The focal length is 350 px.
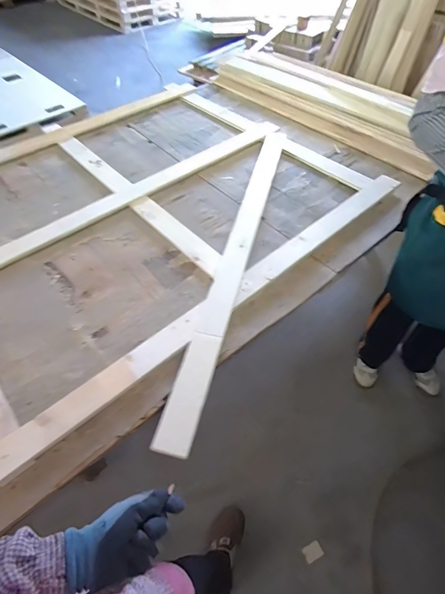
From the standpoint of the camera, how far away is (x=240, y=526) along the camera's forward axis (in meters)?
1.117

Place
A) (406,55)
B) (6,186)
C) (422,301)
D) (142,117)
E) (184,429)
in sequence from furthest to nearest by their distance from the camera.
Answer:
(406,55)
(142,117)
(6,186)
(422,301)
(184,429)

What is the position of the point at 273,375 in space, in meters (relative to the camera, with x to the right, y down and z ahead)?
(0.220, 0.342, 1.503)

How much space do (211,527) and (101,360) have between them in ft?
2.431

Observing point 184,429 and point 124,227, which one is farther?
point 124,227

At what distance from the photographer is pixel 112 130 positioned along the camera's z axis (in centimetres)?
154.0

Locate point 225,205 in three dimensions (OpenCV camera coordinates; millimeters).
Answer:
(9, -313, 1188)

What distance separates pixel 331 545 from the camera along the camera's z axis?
42.46 inches

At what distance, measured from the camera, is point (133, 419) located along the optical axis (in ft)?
2.423

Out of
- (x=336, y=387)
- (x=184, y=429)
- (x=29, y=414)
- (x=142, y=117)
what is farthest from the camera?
(x=142, y=117)

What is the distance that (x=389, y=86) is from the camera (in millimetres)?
2060

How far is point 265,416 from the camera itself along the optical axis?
4.722 ft

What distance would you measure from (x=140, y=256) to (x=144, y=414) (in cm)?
48.3

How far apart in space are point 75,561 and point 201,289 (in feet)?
2.162

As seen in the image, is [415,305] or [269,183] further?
[269,183]

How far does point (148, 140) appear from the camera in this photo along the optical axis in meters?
1.471

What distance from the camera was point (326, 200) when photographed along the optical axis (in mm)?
1192

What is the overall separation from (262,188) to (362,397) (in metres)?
0.910

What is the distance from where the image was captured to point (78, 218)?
109.7 centimetres

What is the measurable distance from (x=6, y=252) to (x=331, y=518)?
1.296 meters

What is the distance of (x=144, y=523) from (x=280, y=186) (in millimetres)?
1083

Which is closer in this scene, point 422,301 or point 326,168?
point 422,301

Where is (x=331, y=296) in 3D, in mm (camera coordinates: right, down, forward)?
(456, -3, 1459)
